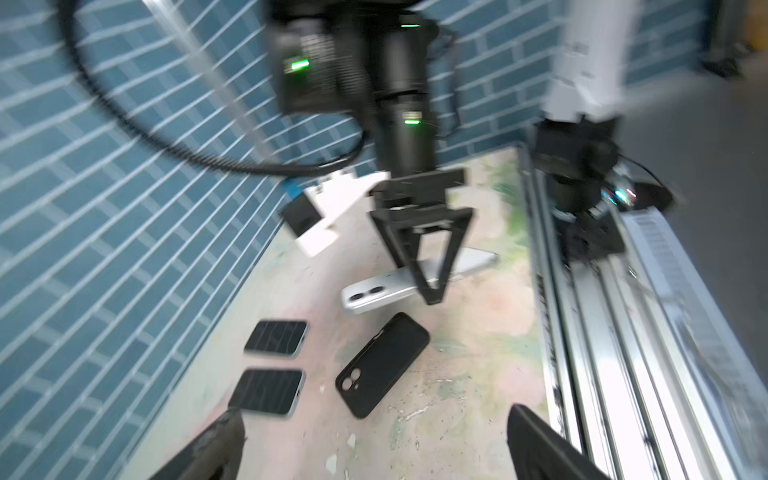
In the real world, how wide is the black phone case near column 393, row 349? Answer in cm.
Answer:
7.4
